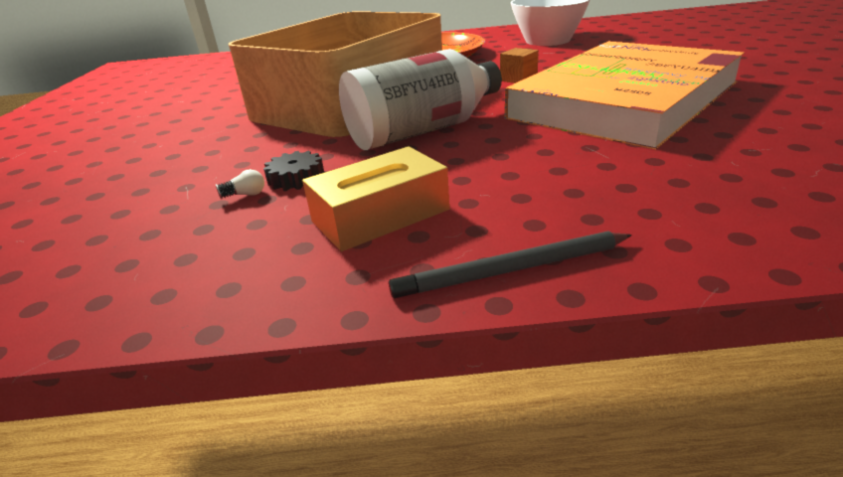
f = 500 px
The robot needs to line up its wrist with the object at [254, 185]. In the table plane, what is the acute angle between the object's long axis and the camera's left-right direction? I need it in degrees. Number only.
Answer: 30
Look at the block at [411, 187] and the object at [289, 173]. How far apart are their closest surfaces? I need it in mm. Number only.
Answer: 53
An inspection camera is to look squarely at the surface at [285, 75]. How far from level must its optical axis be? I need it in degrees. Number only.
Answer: 0
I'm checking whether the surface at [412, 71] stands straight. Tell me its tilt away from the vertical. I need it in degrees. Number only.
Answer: 58
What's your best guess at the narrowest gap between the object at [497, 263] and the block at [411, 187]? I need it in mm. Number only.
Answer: 53
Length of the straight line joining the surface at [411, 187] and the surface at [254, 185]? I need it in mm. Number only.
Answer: 132
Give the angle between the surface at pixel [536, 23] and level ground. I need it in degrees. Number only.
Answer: 67
